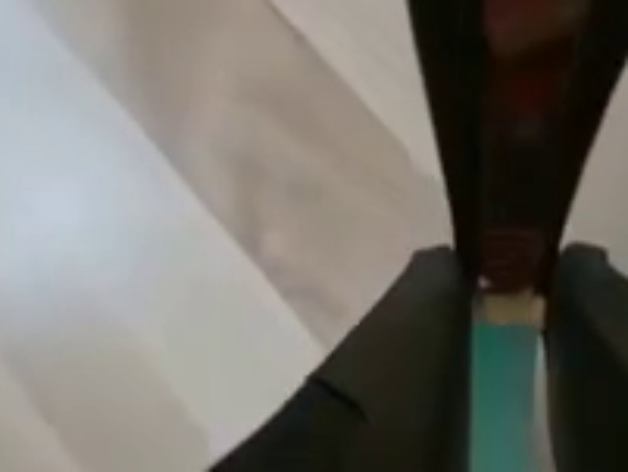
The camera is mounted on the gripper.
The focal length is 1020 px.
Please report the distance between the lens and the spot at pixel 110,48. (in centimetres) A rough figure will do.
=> Around 23 centimetres.
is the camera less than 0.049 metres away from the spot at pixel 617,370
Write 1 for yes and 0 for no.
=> 0
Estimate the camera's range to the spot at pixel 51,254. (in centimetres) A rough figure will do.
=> 26 centimetres, roughly.
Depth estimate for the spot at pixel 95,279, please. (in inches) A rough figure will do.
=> That's 10 inches.
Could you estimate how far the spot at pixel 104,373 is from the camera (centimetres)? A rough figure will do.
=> That's 26 centimetres.
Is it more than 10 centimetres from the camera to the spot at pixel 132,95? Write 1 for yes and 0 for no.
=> 1
